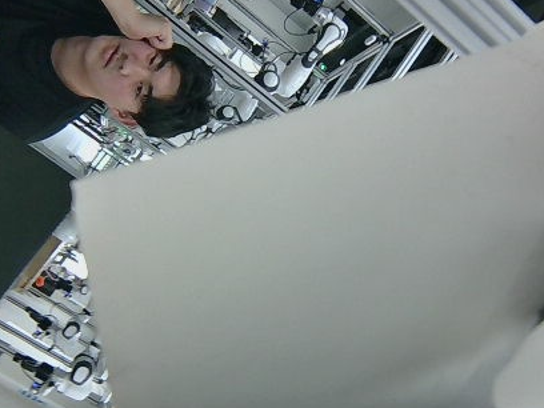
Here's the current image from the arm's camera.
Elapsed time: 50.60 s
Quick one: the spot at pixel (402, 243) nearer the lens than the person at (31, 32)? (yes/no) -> Yes
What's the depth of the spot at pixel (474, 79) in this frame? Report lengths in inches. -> 4.1
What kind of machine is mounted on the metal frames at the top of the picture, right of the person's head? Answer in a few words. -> A robot arm
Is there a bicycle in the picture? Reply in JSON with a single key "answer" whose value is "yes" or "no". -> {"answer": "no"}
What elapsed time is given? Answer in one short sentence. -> The elapsed time is 50.60 s.
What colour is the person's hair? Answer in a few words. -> Black
